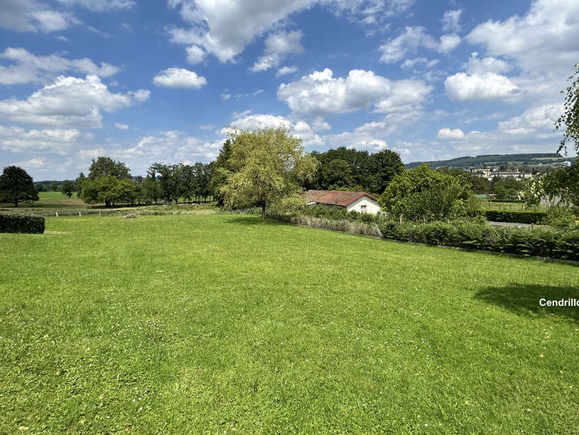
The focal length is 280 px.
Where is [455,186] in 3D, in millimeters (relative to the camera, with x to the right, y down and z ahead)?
(15630, -3059, 26158)

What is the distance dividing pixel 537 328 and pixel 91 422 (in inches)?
377

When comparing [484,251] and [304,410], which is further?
[484,251]

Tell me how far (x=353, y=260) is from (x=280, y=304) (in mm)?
6836

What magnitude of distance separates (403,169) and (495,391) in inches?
2900

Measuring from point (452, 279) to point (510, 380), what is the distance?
6549mm

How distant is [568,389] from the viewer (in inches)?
200

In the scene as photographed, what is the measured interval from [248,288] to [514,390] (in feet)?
23.7

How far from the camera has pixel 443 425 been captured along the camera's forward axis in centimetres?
443

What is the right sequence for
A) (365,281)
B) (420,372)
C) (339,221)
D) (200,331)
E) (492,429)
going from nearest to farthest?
(492,429)
(420,372)
(200,331)
(365,281)
(339,221)

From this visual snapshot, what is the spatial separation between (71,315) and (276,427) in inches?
242

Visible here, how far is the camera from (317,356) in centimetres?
611

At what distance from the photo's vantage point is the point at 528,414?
4.60m

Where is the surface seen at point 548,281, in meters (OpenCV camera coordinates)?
(10.24, 2.46, 11.29)

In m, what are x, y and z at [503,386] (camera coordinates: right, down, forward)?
(3.78, 2.95, 5.19)

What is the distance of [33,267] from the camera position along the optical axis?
10.8 meters

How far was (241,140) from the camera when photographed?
1263 inches

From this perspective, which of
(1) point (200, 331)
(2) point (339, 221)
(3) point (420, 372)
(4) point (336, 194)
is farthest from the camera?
(4) point (336, 194)

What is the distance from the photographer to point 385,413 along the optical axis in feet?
15.3

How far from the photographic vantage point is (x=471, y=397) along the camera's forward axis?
196 inches

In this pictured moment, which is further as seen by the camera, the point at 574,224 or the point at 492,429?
the point at 574,224

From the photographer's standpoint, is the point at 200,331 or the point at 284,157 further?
the point at 284,157

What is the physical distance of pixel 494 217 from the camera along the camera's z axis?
1759 inches
